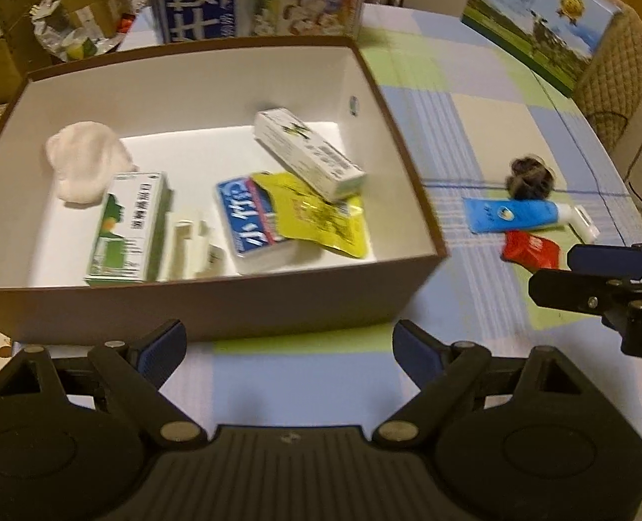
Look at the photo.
### how far away is the point at (x=481, y=230) from the camera in this shot
Reply in plain English.
Somewhere near 36.8 centimeters.

### What's the depth of the point at (x=42, y=121) in this frame? Reply in plain English.
Estimated at 29.5 centimeters.

### What depth would a depth sensor at the camera report for the point at (x=209, y=346)? Reply in plain English.
Around 28.1 centimeters.

### What distance is the point at (x=351, y=276) from the camera at? Reply in plain English.
I'd say 20.7 centimeters.

